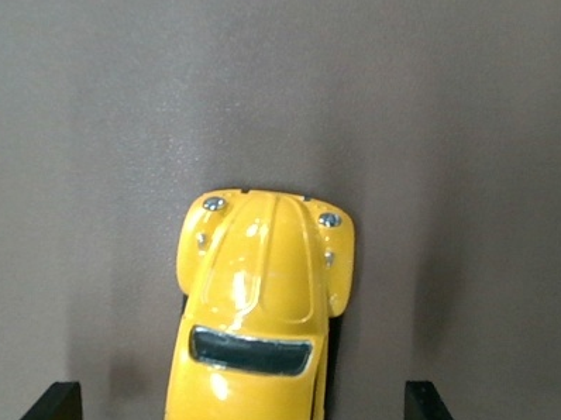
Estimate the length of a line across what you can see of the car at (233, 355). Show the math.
Physical size: about 3.8 cm
Edge pixels: (175, 349), (329, 366)
Size in the image = sqrt((329 - 175)^2 + (366 - 349)^2) = 155 px
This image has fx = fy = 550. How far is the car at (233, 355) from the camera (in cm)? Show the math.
Depth = focal length * physical size / size in the image = 550 * 3.8 / 155 = 13.5 cm
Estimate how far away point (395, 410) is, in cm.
15.8
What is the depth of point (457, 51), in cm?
15.3
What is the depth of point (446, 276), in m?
0.15
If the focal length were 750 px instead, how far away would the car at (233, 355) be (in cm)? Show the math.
Depth = focal length * physical size / size in the image = 750 * 3.8 / 155 = 18.4 cm
